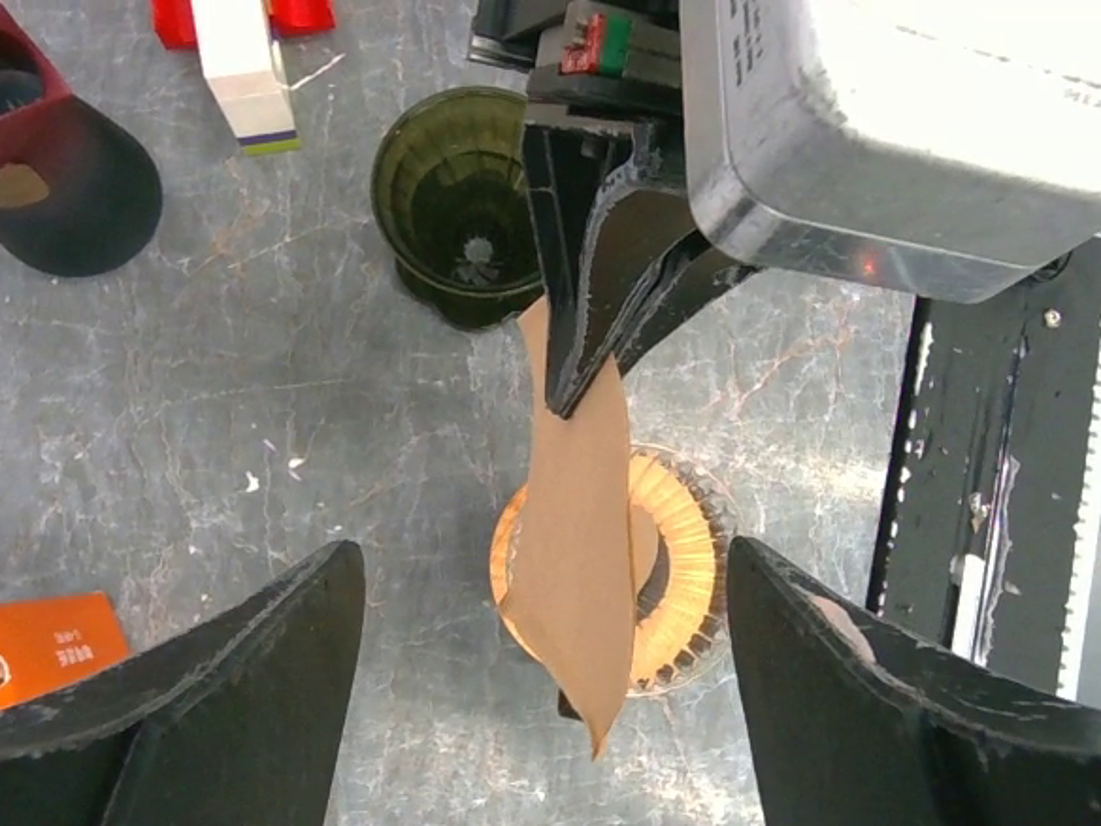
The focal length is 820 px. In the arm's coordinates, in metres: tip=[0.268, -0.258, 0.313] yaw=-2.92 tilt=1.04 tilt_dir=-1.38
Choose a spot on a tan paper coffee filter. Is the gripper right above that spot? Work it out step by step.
Tan paper coffee filter: at (570, 598)
Spot straight below the gripper: (516, 571)
Offset right in the image ≈ 0.012 m
Offset up in the image ≈ -0.009 m
Image right, in the arm's axes = (cos(yaw), sin(yaw)) = (cos(-2.92), sin(-2.92)) = (-0.976, -0.220)
Image up, in the arm's axes = (-sin(yaw), cos(yaw)) = (0.220, -0.976)
Move = offset right × image right + offset up × image up = 0.012 × (-0.976, -0.220) + (-0.009) × (0.220, -0.976) = (-0.014, 0.006) m
Goal = tip + move = (0.268, -0.258) + (-0.014, 0.006) = (0.254, -0.252) m
Distance to move = √((-0.014)² + 0.006²) = 0.015 m
Lined up (within 0.02 m)? 0.015 < 0.02, so yes
